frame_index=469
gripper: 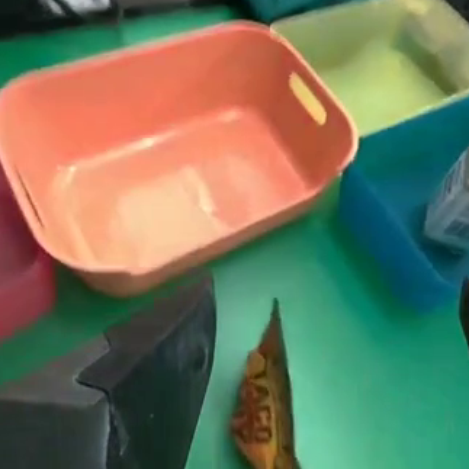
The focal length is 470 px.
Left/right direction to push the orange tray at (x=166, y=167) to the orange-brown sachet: right.
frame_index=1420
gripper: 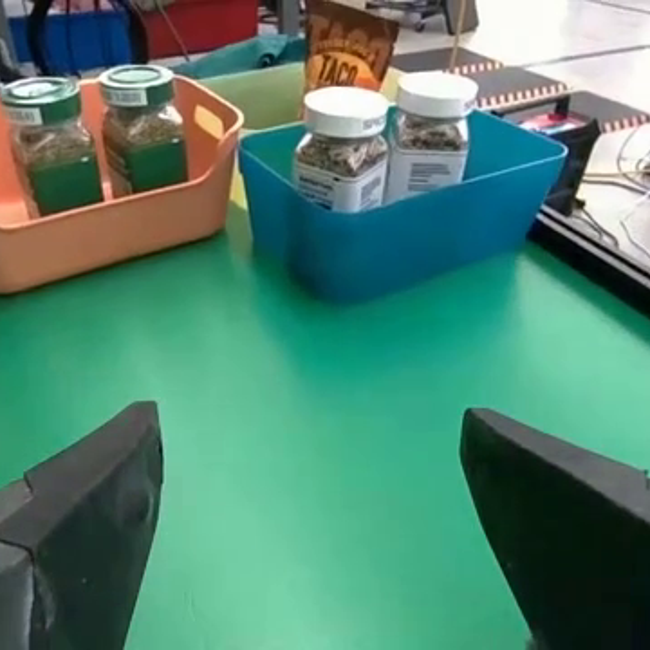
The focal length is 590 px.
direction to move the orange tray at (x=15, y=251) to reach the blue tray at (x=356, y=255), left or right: right
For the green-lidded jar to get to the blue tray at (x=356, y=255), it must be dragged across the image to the right.
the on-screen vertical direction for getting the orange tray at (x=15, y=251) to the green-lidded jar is up
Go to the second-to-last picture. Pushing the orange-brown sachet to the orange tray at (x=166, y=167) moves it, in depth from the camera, farther
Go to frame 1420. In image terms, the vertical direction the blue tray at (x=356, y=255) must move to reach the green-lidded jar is up.
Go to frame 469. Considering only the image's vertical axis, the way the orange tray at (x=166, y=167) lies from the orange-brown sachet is up.
